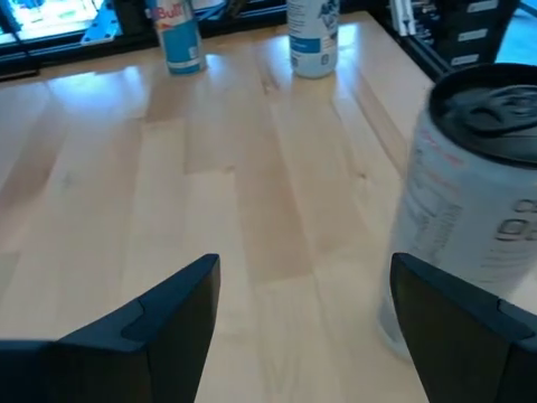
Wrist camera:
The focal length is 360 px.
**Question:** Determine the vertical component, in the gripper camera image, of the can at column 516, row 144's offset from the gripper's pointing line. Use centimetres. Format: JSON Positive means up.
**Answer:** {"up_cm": 3.6}

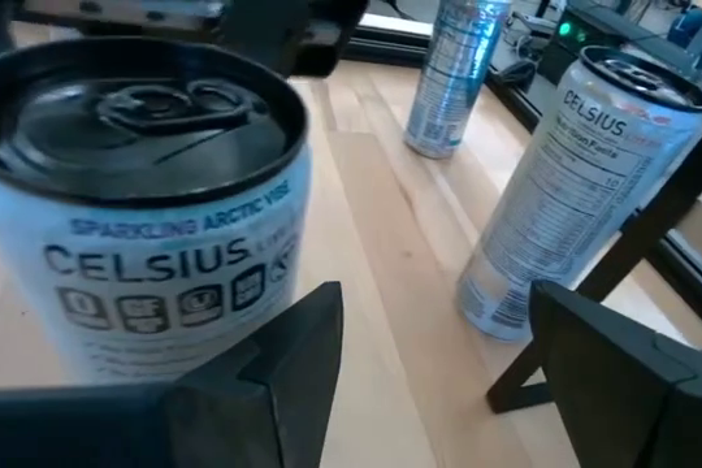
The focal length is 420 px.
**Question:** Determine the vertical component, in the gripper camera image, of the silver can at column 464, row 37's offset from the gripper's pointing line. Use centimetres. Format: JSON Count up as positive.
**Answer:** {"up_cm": 8.4}

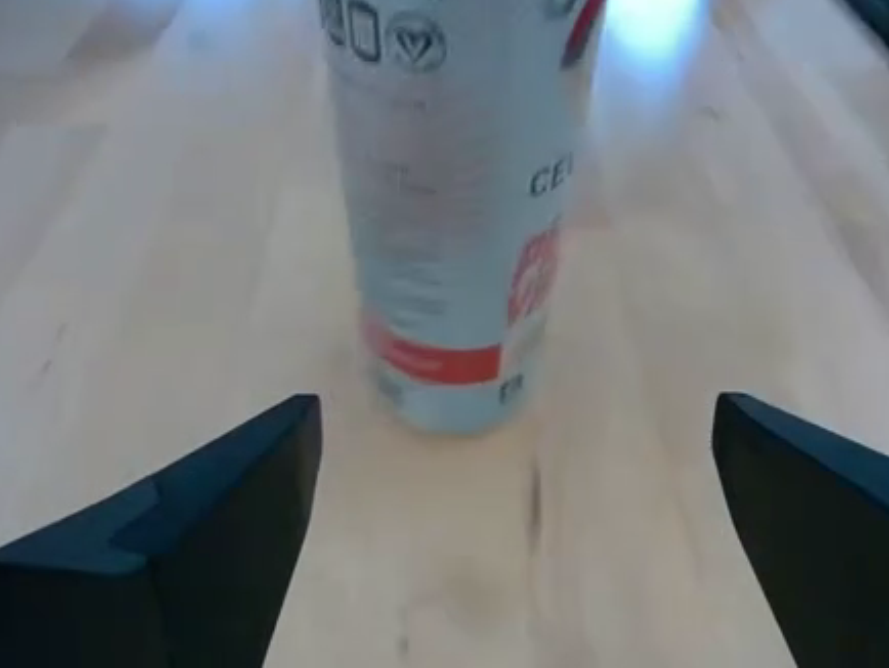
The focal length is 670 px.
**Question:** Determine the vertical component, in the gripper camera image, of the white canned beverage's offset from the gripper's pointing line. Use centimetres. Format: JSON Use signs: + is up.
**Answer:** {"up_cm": 6.4}

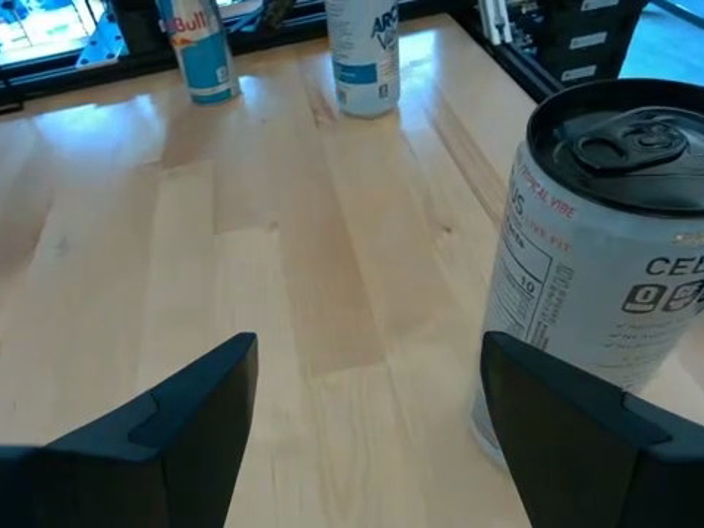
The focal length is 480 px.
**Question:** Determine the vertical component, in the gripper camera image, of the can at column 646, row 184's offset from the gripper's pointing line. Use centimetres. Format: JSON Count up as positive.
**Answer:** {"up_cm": 3.7}

